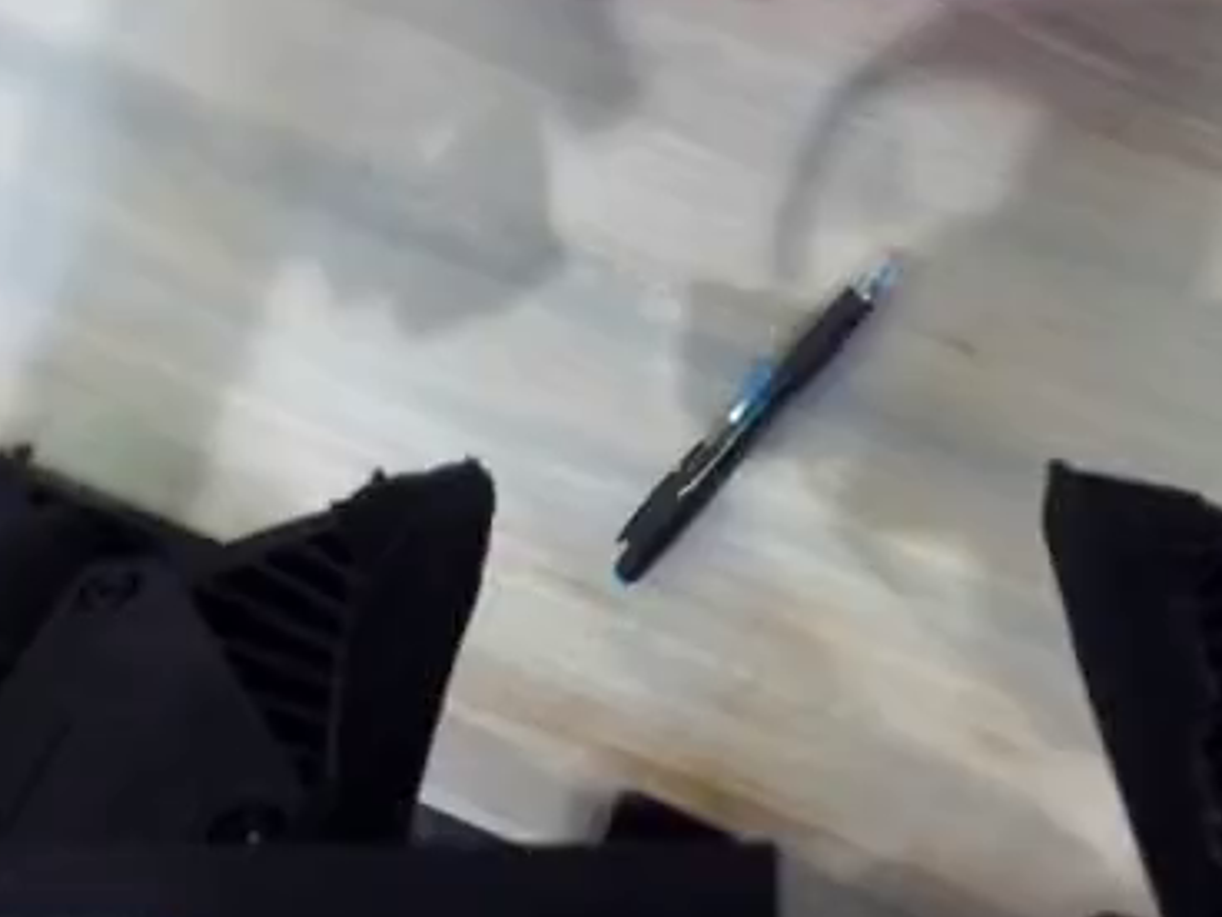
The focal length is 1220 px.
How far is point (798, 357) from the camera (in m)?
0.384
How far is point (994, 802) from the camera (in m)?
0.423
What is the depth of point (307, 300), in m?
0.416
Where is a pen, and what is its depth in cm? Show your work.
Position in the image: (752, 420)
Opposite edges: (616, 568), (884, 260)
Size in pixels = √((884 − 616)² + (568 − 260)²) = 408 px
Real size ≈ 13.8 cm
Distance = focal length × real size ÷ size in pixels = 1220 × 13.8 ÷ 408 = 41.3 cm
